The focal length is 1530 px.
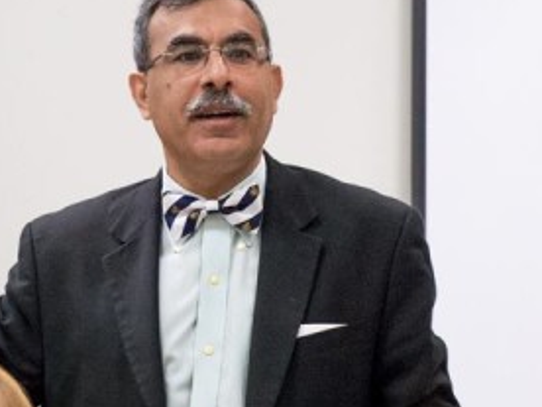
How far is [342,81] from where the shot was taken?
12.7 feet

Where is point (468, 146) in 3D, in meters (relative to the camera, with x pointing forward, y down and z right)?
(3.80, -0.14, 0.49)

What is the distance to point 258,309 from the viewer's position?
2.24m

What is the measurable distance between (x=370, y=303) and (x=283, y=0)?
1.77 m

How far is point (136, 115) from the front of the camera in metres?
3.90

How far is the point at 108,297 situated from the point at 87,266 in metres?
0.08

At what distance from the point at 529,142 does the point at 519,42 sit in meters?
0.25

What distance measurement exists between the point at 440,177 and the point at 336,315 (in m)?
1.60

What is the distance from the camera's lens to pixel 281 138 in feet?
12.7

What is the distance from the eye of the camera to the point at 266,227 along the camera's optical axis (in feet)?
7.62

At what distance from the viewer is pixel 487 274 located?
3781 mm

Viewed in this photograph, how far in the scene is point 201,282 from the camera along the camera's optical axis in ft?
7.54

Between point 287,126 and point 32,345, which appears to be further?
point 287,126

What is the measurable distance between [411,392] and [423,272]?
20 cm

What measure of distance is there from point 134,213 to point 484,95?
1637 mm

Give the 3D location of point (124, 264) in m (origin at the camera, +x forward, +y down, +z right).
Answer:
(2.33, 0.09, -0.22)

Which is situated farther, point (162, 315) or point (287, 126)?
point (287, 126)

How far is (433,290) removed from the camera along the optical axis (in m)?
2.33

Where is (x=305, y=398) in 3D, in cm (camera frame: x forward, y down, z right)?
(220, 28, 5)

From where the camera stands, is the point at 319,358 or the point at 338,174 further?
the point at 338,174

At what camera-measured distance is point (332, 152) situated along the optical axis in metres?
3.85
